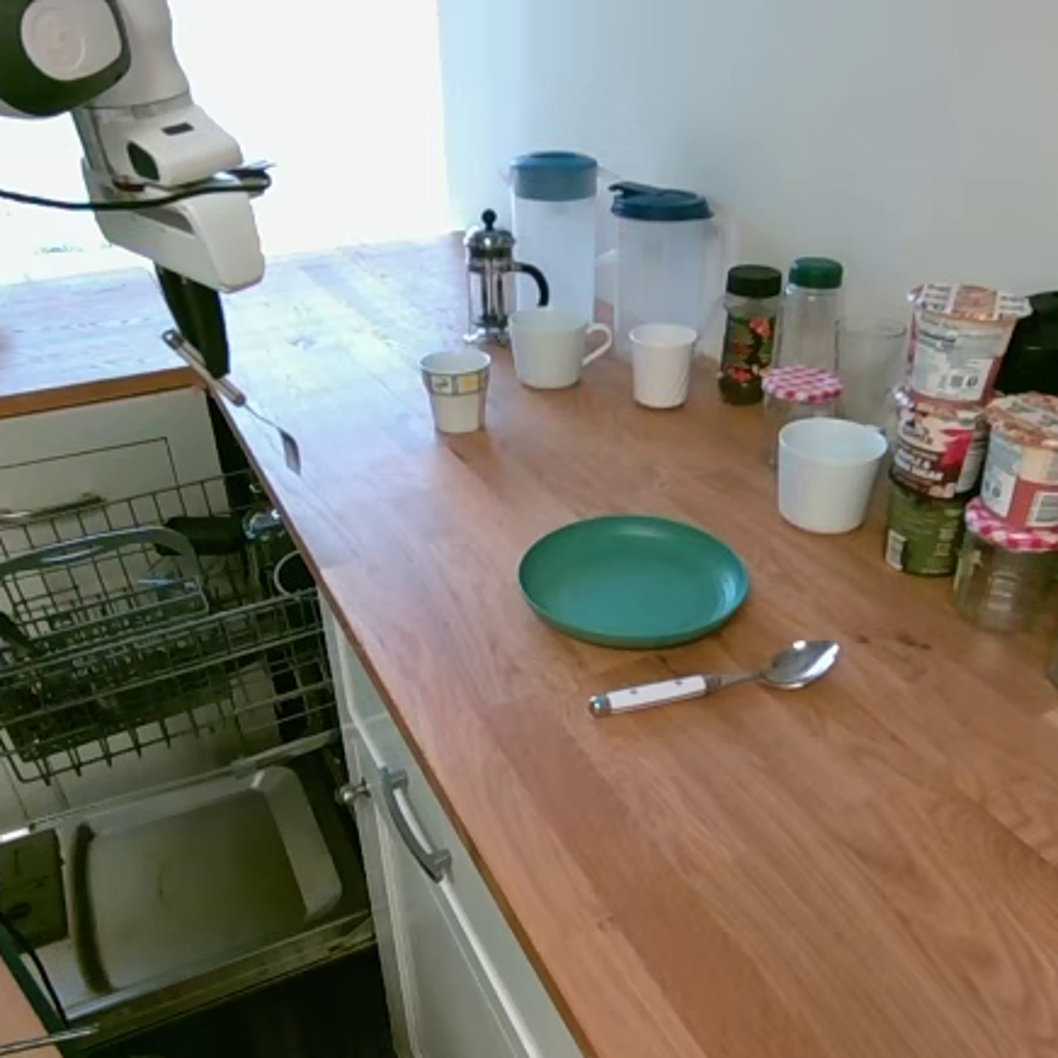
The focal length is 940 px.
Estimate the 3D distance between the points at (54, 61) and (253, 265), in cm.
17.0
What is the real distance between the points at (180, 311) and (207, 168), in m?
0.160
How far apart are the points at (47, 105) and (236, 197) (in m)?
0.126
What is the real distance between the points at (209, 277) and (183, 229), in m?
0.038
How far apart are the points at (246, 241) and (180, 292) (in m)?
0.121
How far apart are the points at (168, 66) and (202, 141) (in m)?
0.060
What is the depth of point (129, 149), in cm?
65.5
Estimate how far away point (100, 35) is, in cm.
59.6
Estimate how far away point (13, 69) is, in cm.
56.3
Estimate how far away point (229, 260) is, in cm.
68.9
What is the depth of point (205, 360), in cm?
80.5
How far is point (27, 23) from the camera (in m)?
0.558
